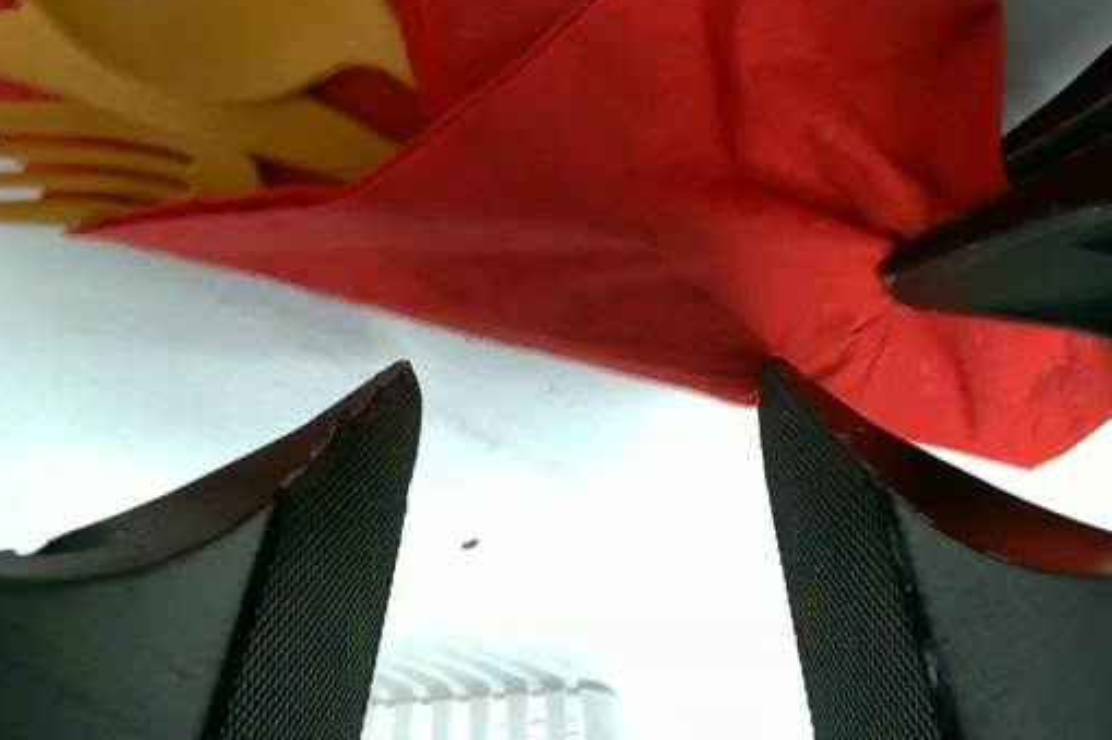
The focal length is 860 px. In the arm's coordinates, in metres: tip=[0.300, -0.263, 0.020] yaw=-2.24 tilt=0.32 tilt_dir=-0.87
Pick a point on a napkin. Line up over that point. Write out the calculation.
Napkin: at (663, 169)
Going straight down, the gripper lands at: (582, 359)
Error right in the image ≈ 0.013 m
Error up in the image ≈ 0.037 m
Image right, in the arm's axes = (cos(yaw), sin(yaw)) = (cos(-2.24), sin(-2.24)) = (-0.620, -0.784)
Image up, in the arm's axes = (-sin(yaw), cos(yaw)) = (0.784, -0.620)
Move = error right × image right + error up × image up = 0.013 × (-0.620, -0.784) + 0.037 × (0.784, -0.620) = (0.021, -0.033) m
Target = tip + move = (0.300, -0.263) + (0.021, -0.033) = (0.321, -0.296) m
Distance to move = √(0.021² + (-0.033)²) = 0.039 m
Lined up before moving (within 0.02 m)? 0.039 ≥ 0.02, so no
